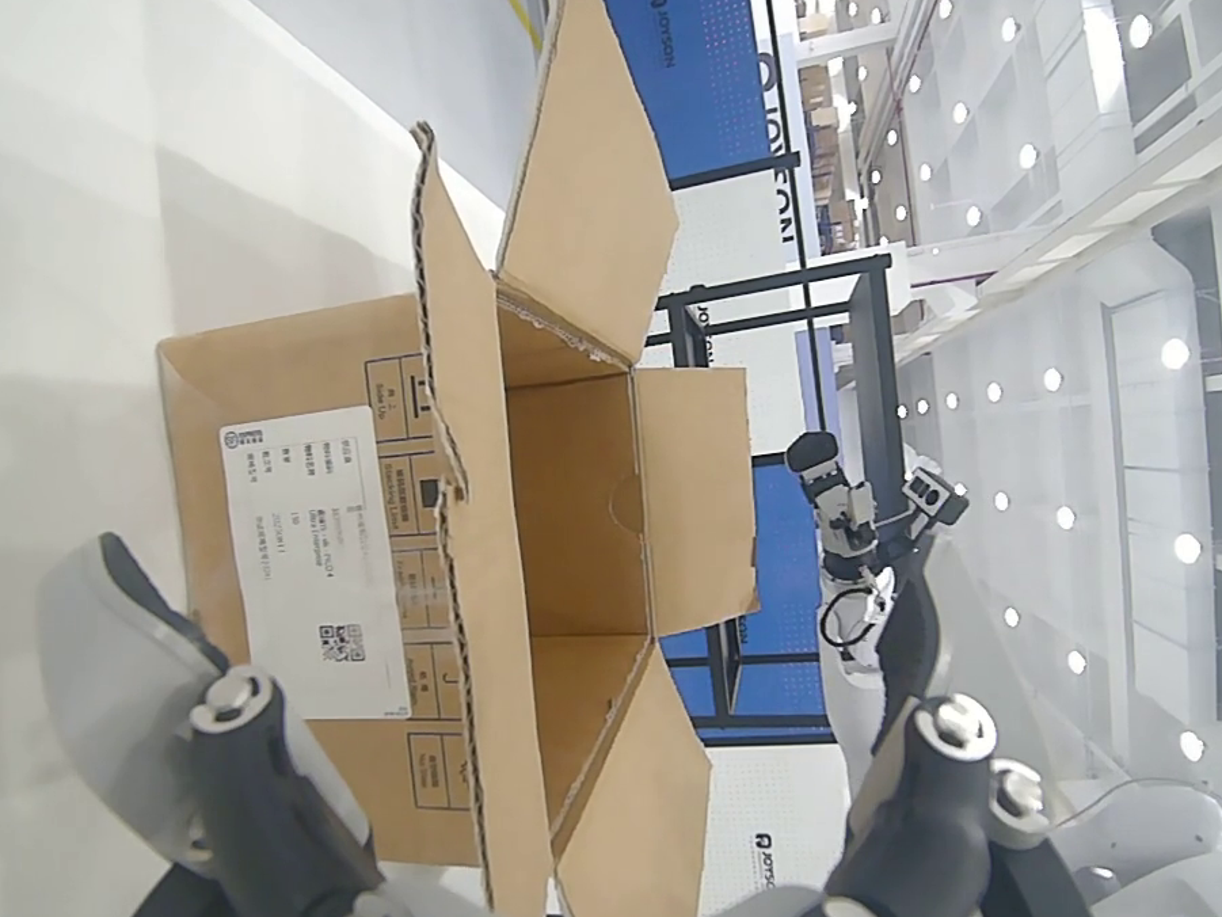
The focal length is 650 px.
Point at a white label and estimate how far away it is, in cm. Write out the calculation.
Location: (299, 479)
Opposite edges: (294, 416), (334, 717)
Size in the image = sqrt((334 - 294)^2 + (717 - 416)^2) = 304 px
True size ≈ 12.7 cm
Depth = focal length * true size / size in the image = 650 * 12.7 / 304 = 27.2 cm
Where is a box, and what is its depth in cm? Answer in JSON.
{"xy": [377, 459], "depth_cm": 25.5}
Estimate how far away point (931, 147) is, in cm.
496.4
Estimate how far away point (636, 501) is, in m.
0.46
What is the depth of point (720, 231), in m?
3.16
